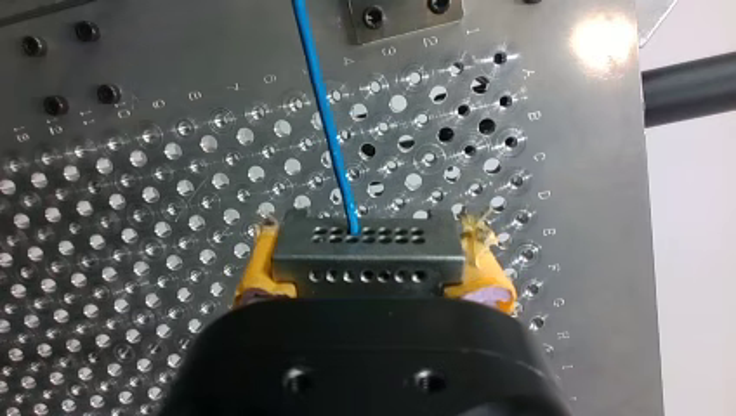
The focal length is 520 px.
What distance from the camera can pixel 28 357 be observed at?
323mm

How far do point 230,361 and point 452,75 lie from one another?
0.671 feet

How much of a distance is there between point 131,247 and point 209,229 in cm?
4.8

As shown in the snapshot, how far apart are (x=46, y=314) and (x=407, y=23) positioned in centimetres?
26.8

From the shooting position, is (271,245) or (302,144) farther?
(302,144)

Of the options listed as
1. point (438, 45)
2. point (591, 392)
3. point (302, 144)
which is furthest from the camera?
point (591, 392)

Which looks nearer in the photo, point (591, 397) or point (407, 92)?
point (407, 92)

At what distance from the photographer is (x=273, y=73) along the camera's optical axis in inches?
10.17

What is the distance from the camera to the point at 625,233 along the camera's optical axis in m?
0.266

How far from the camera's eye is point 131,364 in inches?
12.50

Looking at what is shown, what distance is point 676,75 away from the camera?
272 mm

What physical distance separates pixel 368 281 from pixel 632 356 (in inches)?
9.06

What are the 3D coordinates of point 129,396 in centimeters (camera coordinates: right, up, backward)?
(-14.8, -11.4, -32.5)

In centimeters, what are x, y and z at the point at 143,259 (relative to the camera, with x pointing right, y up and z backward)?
(-12.6, -2.6, -29.6)

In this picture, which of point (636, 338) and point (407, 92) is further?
point (636, 338)

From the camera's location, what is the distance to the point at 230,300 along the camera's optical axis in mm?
299

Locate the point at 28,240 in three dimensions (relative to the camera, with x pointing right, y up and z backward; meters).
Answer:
(-0.193, -0.015, -0.298)

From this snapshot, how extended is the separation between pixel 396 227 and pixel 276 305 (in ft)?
0.150

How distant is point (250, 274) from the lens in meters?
0.119

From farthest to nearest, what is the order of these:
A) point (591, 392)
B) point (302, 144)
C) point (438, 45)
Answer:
point (591, 392) > point (302, 144) > point (438, 45)

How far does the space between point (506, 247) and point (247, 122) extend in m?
0.150

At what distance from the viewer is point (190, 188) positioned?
0.281m

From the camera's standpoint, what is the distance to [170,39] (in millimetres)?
258
